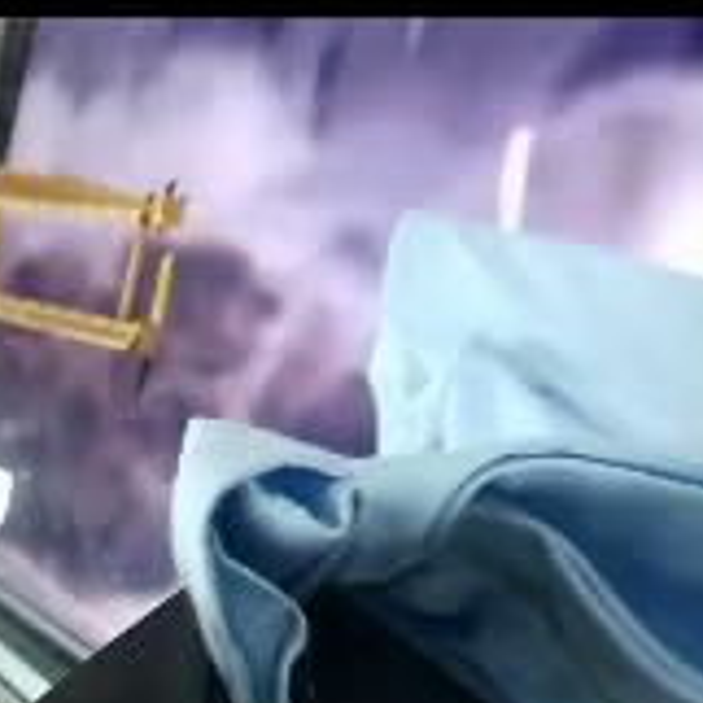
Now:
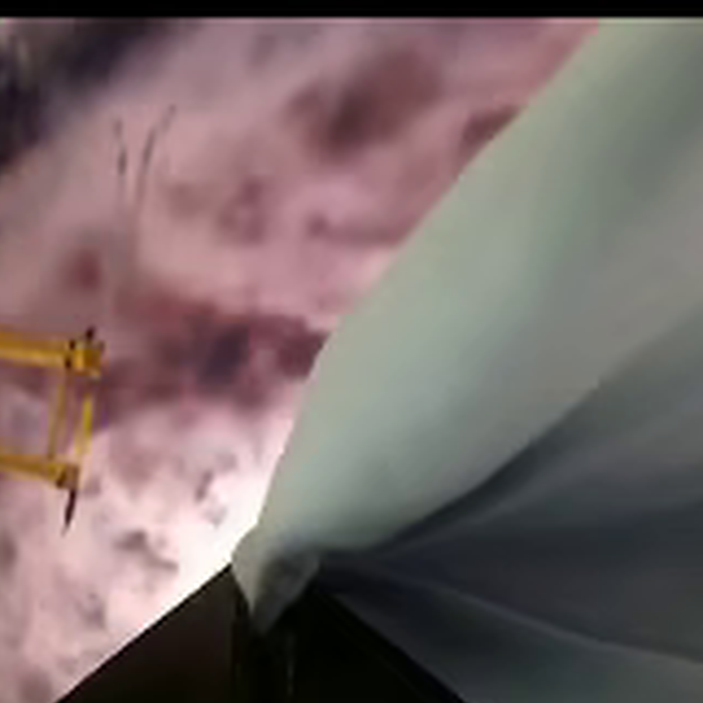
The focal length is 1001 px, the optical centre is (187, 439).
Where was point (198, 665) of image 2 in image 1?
on the gripper
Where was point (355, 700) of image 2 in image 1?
on the gripper
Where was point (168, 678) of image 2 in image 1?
on the gripper
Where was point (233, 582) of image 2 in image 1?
on the gripper
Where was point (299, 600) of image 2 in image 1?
on the gripper
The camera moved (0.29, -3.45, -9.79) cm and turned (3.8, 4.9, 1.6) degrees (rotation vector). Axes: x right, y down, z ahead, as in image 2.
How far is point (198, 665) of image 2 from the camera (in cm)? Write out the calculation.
Same point in image 1: it moves with the camera, so can't triangulate
Estimated depth ≈ 12.0 cm
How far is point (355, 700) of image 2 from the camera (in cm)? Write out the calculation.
Same point in image 1: it moves with the camera, so can't triangulate
Estimated depth ≈ 11.1 cm
